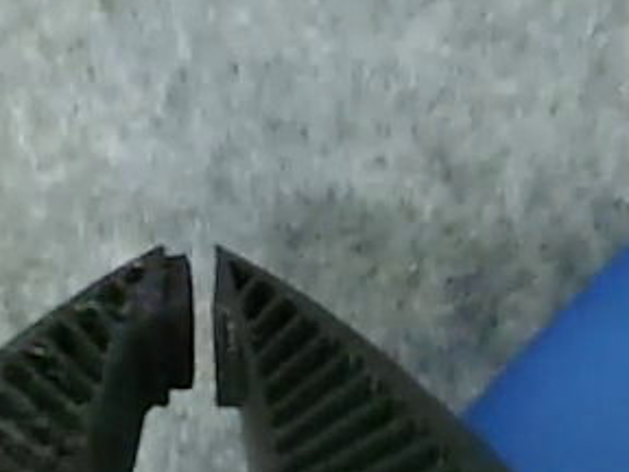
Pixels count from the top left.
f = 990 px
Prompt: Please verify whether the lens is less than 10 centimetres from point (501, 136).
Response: Nope

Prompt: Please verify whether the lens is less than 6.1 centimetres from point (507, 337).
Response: Nope

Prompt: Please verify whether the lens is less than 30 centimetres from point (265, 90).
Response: Yep

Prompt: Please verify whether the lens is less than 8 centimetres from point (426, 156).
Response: Nope

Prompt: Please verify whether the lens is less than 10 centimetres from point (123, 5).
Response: Nope

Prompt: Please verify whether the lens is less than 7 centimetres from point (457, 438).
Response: Nope

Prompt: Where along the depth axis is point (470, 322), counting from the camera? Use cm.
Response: Approximately 14.9 centimetres

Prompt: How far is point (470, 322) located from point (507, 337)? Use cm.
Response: Approximately 0.6 centimetres

